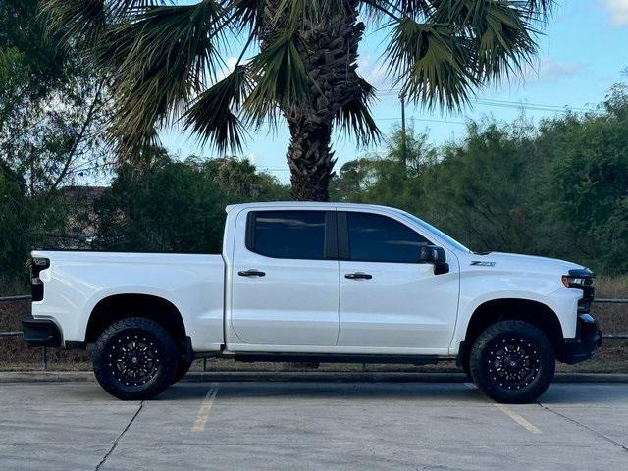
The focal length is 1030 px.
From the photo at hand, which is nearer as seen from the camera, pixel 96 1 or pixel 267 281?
pixel 267 281

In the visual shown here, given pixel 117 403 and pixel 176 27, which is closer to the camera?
pixel 117 403

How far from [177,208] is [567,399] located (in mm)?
11097

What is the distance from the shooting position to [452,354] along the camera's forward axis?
433 inches

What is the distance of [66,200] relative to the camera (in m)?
19.6

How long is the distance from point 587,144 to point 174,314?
800 inches

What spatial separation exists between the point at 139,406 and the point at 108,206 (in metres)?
9.99

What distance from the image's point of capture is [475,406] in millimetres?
10992

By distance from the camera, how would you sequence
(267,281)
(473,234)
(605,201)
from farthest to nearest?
1. (473,234)
2. (605,201)
3. (267,281)

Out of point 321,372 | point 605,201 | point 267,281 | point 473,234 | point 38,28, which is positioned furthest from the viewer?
point 473,234

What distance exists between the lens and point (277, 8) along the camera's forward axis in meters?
14.1

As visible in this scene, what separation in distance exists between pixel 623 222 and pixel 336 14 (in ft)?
53.8

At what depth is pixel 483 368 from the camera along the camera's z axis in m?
11.0

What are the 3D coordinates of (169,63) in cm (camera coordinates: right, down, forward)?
(-194, -231, 1379)

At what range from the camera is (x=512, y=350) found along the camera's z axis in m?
11.0

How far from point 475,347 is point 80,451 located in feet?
14.8

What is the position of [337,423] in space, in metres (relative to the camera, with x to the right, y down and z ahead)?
(0.22, 1.79, 9.79)

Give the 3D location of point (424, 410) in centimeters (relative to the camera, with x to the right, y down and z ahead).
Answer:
(115, 182, 1066)

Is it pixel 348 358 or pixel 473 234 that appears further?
pixel 473 234

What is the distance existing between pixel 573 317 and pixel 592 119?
22.1m

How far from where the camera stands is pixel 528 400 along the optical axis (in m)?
11.0

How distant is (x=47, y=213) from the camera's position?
17.8 m

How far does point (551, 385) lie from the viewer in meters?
13.1
